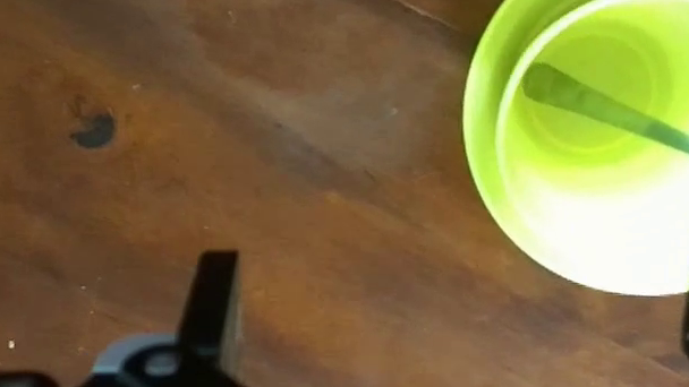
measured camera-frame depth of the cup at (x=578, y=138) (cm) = 30.3
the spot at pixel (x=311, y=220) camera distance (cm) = 33.1
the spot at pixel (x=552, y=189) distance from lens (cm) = 28.9
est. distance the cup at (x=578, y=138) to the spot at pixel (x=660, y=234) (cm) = 5.3
